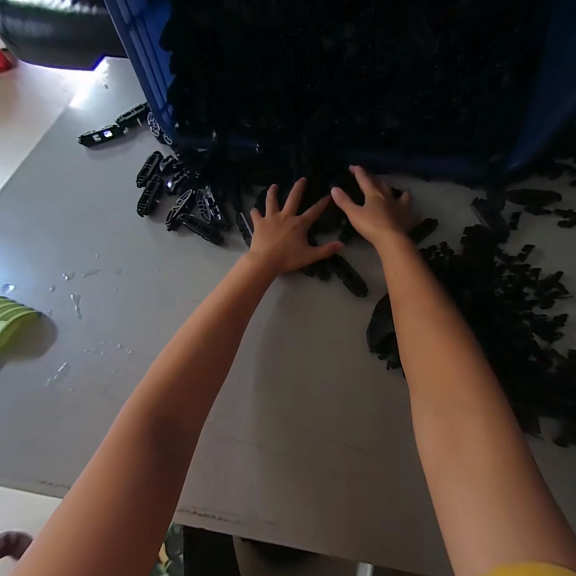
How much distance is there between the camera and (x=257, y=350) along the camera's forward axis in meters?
0.32

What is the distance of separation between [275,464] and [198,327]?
176mm

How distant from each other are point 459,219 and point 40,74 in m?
2.39

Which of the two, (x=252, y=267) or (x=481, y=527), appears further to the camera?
(x=252, y=267)

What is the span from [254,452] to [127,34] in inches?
21.31

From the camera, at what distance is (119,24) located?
320 mm

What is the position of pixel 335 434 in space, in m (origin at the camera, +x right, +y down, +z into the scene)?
(0.056, 0.171, 0.296)

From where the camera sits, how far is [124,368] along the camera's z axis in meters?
0.33

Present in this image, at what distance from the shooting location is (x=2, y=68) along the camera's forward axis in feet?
5.36

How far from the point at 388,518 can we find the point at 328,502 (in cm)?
6.0

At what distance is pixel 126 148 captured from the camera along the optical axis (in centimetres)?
50.2

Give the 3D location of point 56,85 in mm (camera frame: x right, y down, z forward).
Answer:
(-1328, -1163, 1456)

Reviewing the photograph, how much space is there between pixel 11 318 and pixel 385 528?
498 mm

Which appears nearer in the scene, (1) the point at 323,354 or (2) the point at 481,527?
(2) the point at 481,527

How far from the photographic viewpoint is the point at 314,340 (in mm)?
325

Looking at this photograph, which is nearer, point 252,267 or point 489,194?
point 252,267

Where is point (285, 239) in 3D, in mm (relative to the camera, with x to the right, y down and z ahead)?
(-3, -64, 334)

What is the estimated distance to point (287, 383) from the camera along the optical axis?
31.0 cm

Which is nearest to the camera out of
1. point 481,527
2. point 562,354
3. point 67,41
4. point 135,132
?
point 481,527

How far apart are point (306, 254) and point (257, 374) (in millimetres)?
165

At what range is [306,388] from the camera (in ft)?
1.02

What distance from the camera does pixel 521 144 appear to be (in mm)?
372

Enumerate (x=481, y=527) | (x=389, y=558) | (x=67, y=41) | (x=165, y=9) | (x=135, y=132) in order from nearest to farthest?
(x=481, y=527) → (x=389, y=558) → (x=165, y=9) → (x=135, y=132) → (x=67, y=41)
